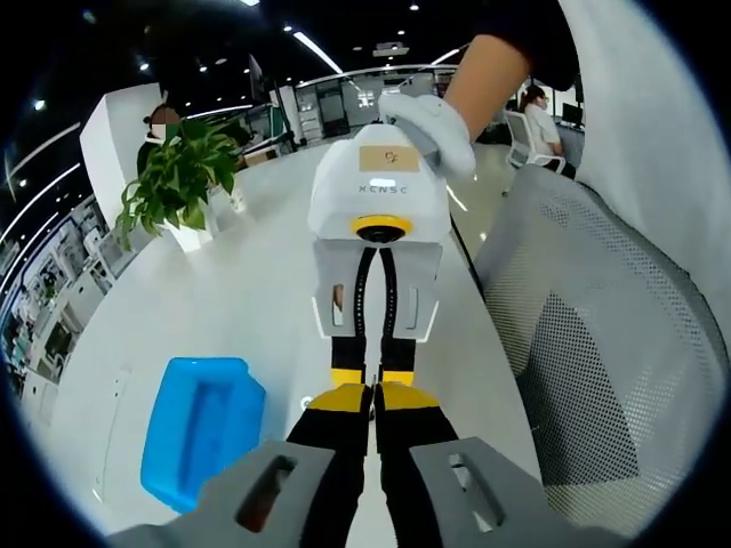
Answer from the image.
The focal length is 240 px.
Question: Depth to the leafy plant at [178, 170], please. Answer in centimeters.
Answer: 35.4 centimeters.

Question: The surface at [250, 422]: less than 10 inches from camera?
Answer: Yes.

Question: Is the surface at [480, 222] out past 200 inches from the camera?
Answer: No.

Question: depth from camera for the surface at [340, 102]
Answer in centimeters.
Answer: 454.8 centimeters.

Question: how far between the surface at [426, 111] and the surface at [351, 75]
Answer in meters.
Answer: 6.102 meters.

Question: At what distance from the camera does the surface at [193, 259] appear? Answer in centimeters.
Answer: 49.5 centimeters.

